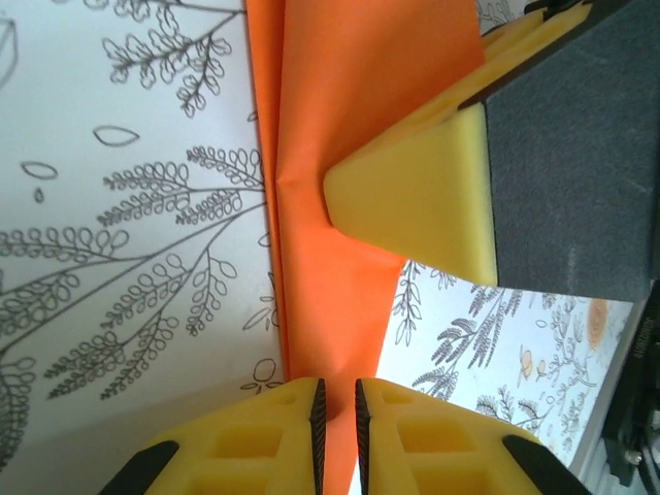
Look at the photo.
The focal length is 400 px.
<question>How far are the surface at (520, 43) and the thin bright orange paper sheet at (330, 103) from each other? Measure in cm. Round it.</question>
<answer>about 4 centimetres</answer>
<question>Depth reading at the surface at (97, 118)? Measure in cm. Round it.</question>
<answer>about 7 centimetres</answer>
<question>Estimate the camera's range to the thin bright orange paper sheet at (330, 103). Measure in cm. Round it.</question>
<answer>about 9 centimetres</answer>
<question>Need to know the nearer one: the surface at (67, 228) or the surface at (553, 328).</question>
<answer>the surface at (67, 228)</answer>
<question>what depth is the surface at (69, 288) at
Measure in cm. Round it.</question>
<answer>about 7 centimetres</answer>
<question>Find the depth of the surface at (520, 43). Measure in cm. Round it.</question>
<answer>about 8 centimetres</answer>
<question>Could you estimate how far the surface at (418, 137) is from the camera? Measure in cm. Round it.</question>
<answer>about 7 centimetres</answer>
<question>What distance separates the surface at (467, 133) from the camera? Measure in cm. Round it.</question>
<answer>about 6 centimetres</answer>
